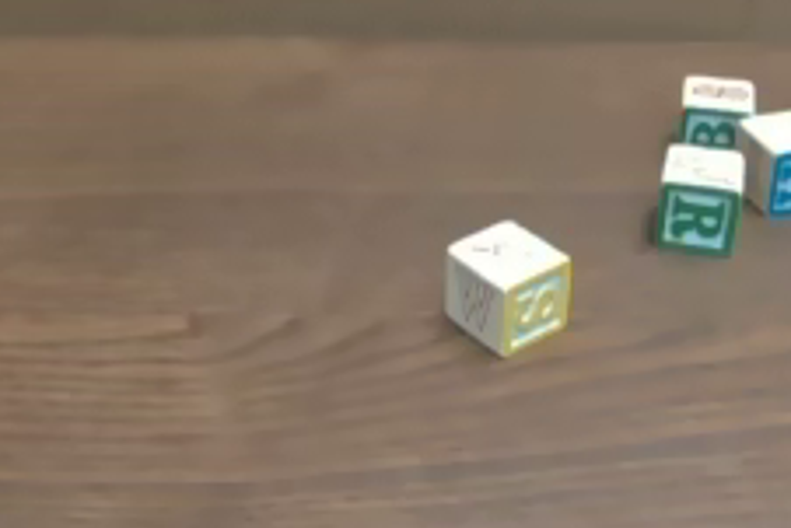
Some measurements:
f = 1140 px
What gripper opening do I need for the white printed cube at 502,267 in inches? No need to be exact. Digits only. 2
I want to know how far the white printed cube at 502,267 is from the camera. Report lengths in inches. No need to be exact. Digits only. 15
